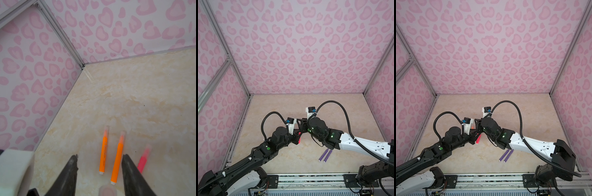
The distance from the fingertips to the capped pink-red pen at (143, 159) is 0.240 meters.
